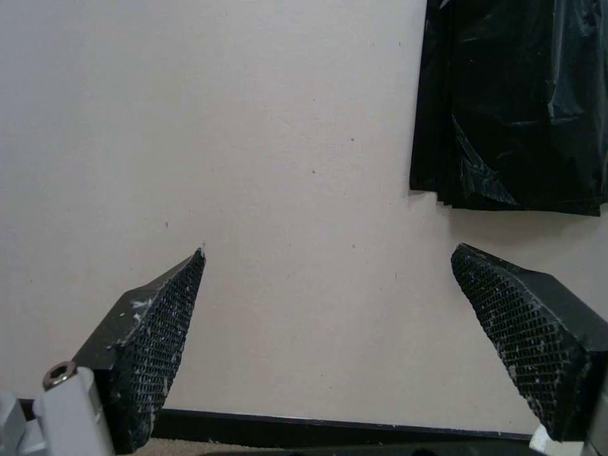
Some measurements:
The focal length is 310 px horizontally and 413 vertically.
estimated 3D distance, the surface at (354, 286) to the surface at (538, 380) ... 467 mm.
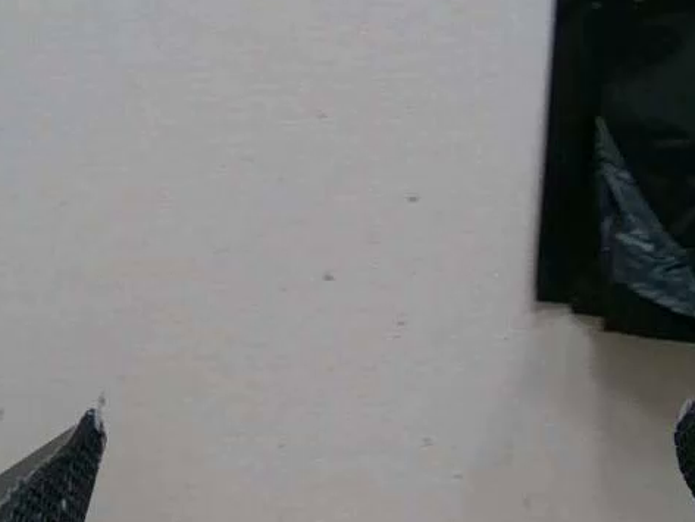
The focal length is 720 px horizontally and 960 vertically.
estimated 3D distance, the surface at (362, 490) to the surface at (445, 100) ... 220 mm.
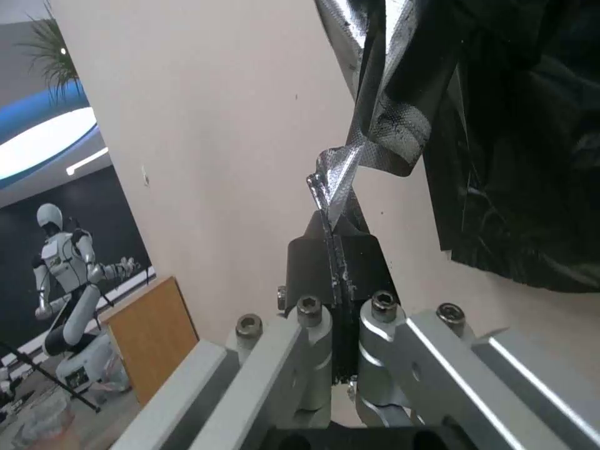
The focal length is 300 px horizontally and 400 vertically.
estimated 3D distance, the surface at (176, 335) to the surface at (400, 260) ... 1229 mm.
